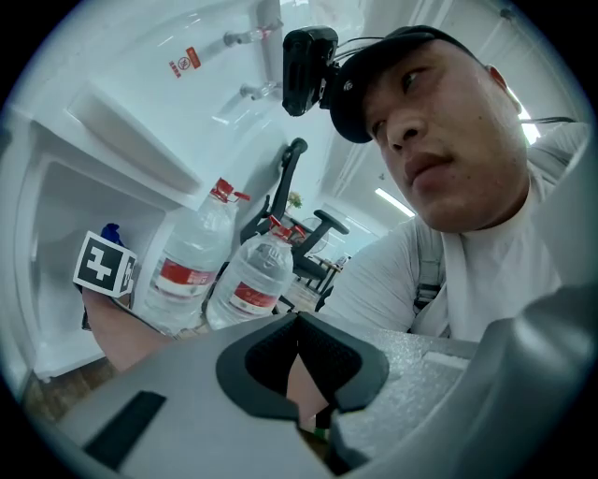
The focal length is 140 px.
What's the spatial distance between the surface at 242,133 and the surface at 190,252, in centimeters?
roughly 32.1 cm
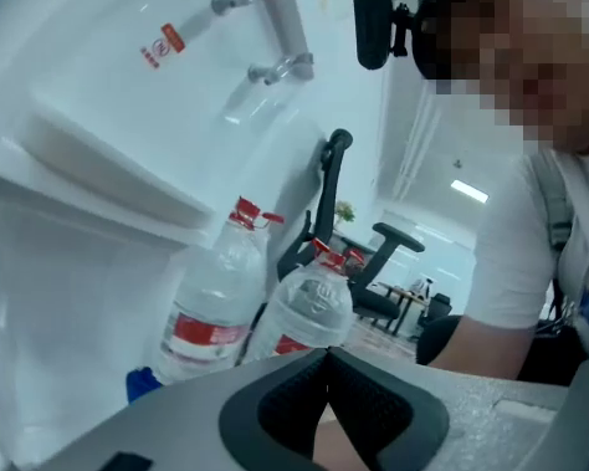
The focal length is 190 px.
What's the spatial distance between the surface at 441,242 and the surface at 195,168, in centimeters?
roughly 446.1 cm
